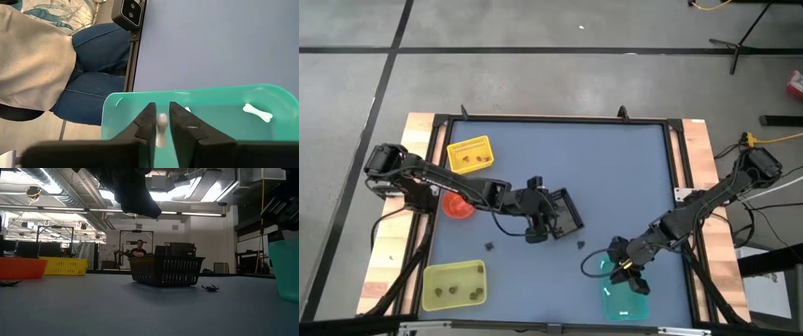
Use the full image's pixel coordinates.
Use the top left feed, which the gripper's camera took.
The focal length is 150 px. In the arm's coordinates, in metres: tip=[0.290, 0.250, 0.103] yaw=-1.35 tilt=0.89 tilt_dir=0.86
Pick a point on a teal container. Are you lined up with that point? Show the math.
Teal container: pixel (205, 109)
Where the gripper would land, going straight down: (206, 119)
Offset right in the image ≈ 0.000 m
Offset up in the image ≈ 0.012 m
Image right, in the arm's axes = (cos(yaw), sin(yaw)) = (cos(-1.35), sin(-1.35)) = (0.219, -0.976)
Image up, in the arm's axes = (-sin(yaw), cos(yaw)) = (0.976, 0.219)
Move = offset right × image right + offset up × image up = 0.000 × (0.219, -0.976) + 0.012 × (0.976, 0.219) = (0.012, 0.003) m
New position = tip + move = (0.290, 0.250) + (0.012, 0.003) = (0.302, 0.253) m
Distance to move = √(0.012² + 0.003²) = 0.012 m
Lined up (within 0.02 m)? 0.012 < 0.02, so yes
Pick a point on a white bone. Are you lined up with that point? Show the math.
White bone: pixel (257, 112)
Where the gripper would land, going straight down: (206, 119)
Offset right in the image ≈ 0.053 m
Offset up in the image ≈ 0.004 m
Image right, in the arm's axes = (cos(yaw), sin(yaw)) = (cos(-1.35), sin(-1.35)) = (0.219, -0.976)
Image up, in the arm's axes = (-sin(yaw), cos(yaw)) = (0.976, 0.219)
Move = offset right × image right + offset up × image up = 0.053 × (0.219, -0.976) + 0.004 × (0.976, 0.219) = (0.016, -0.051) m
New position = tip + move = (0.290, 0.250) + (0.016, -0.051) = (0.306, 0.199) m
Distance to move = √(0.016² + (-0.051)²) = 0.053 m
Lined up (within 0.02 m)? 0.053 ≥ 0.02, so no
